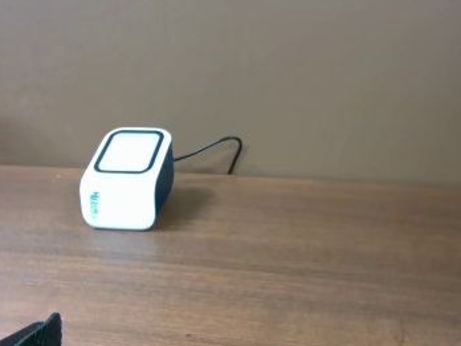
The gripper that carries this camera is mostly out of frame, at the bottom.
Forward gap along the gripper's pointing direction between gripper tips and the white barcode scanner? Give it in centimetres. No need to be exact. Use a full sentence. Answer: Along the gripper's pointing direction, the white barcode scanner lies ahead of the fingertips by 37 centimetres.
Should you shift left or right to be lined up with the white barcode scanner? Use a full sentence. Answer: For alignment with the white barcode scanner, the direction of travel is left.
